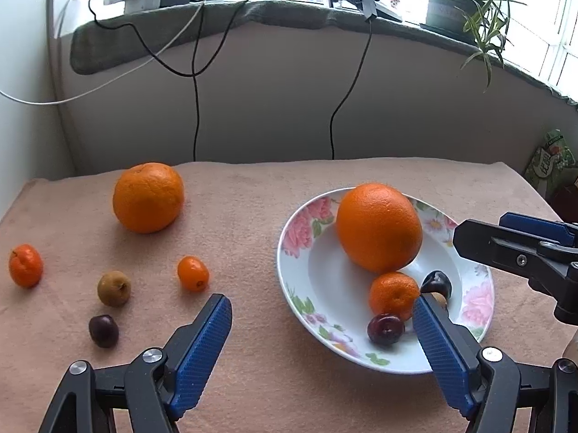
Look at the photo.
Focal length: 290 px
Which one would be bigger if you held them side by side, the dark cherry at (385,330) or the large orange at (377,224)?
the large orange

Right or left: which way would the dark cherry need to move to be horizontally centred in the frame?
left

Down or up in the picture: which way must the large orange at (377,224) go to end up at the dark cherry?
down

Quick one: in the image, is the small orange fruit at (393,293) down or up from the large orange at (377,224)?
down

Should the large orange at (377,224) be slid right or left to be centred horizontally, assuming the camera doesn't move?
left

To put the flowered plate at (326,290) at the large orange at (377,224), which way in the frame must it move? Answer with up or down.
up

